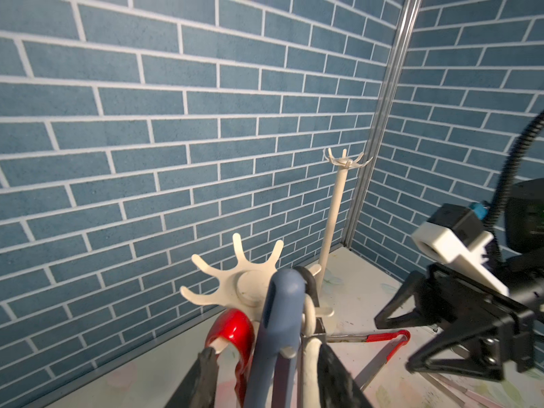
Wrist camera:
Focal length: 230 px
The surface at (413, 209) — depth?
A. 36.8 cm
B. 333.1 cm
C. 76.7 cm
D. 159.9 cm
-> C
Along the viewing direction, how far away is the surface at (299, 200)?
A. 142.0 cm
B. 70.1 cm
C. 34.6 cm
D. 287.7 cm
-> B
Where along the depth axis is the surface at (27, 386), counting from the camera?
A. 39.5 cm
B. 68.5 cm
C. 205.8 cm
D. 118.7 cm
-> A
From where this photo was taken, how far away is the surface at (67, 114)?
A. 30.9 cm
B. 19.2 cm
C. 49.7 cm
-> A
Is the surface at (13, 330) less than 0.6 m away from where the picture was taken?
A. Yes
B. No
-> A
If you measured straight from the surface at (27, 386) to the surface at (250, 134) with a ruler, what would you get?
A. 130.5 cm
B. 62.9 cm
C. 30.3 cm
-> B
